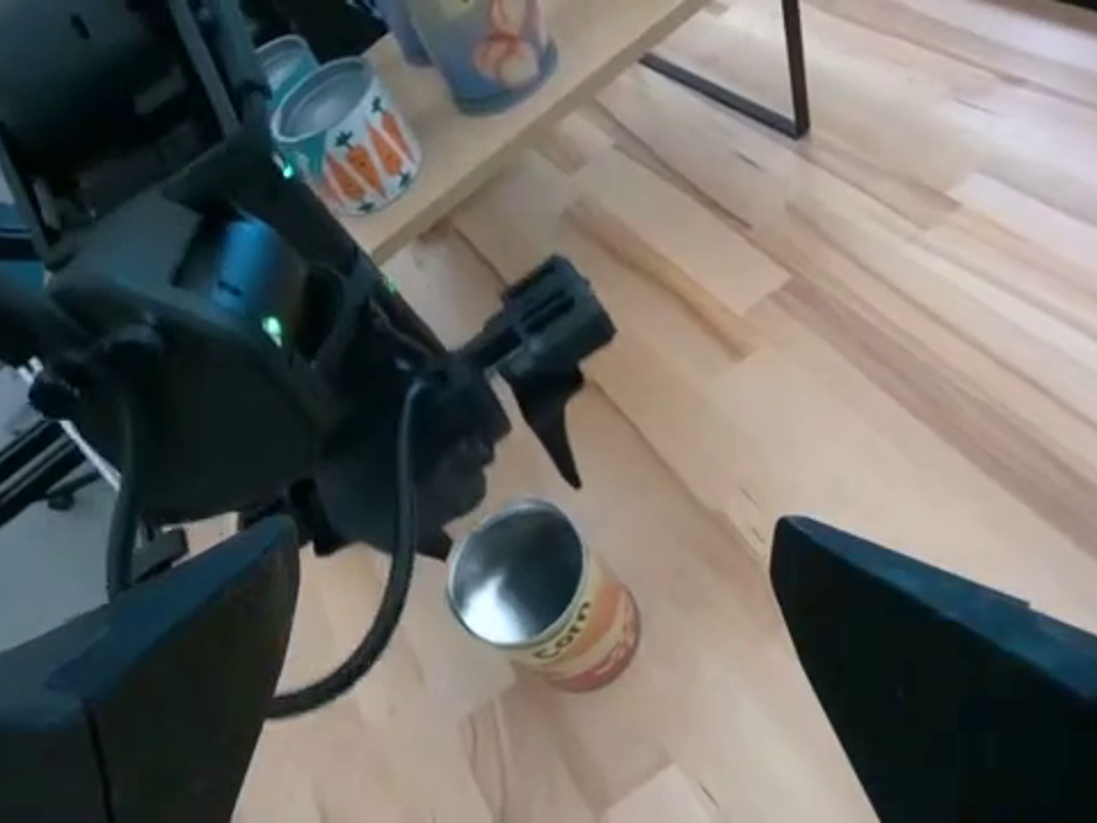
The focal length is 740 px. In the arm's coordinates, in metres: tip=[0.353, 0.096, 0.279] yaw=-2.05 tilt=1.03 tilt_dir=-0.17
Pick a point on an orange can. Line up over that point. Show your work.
Orange can: pixel (540, 602)
Going straight down, the gripper lands at: (797, 795)
Offset right in the picture ≈ -0.079 m
Offset up in the picture ≈ 0.069 m
Picture right, in the arm's axes = (cos(yaw), sin(yaw)) = (cos(-2.05), sin(-2.05)) = (-0.461, -0.887)
Picture up, in the arm's axes = (-sin(yaw), cos(yaw)) = (0.887, -0.461)
Move = offset right * picture right + offset up * picture up = -0.079 * (-0.461, -0.887) + 0.069 * (0.887, -0.461) = (0.098, 0.038) m
Target = tip + move = (0.353, 0.096) + (0.098, 0.038) = (0.451, 0.134) m
Distance to move = sqrt(0.098^2 + 0.038^2) = 0.105 m
Lined up to begin with (within 0.02 m)? 0.105 >= 0.02, so no
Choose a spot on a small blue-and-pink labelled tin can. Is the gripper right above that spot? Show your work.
Small blue-and-pink labelled tin can: pixel (348, 145)
Going straight down, the gripper lands at: (797, 795)
Offset right in the picture ≈ -0.134 m
Offset up in the picture ≈ 0.293 m
Picture right, in the arm's axes = (cos(yaw), sin(yaw)) = (cos(-2.05), sin(-2.05)) = (-0.461, -0.887)
Picture up, in the arm's axes = (-sin(yaw), cos(yaw)) = (0.887, -0.461)
Move = offset right * picture right + offset up * picture up = -0.134 * (-0.461, -0.887) + 0.293 * (0.887, -0.461) = (0.322, -0.016) m
Target = tip + move = (0.353, 0.096) + (0.322, -0.016) = (0.675, 0.080) m
Distance to move = sqrt(0.322^2 + (-0.016)^2) = 0.322 m
Lined up (within 0.02 m)? 0.322 >= 0.02, so no
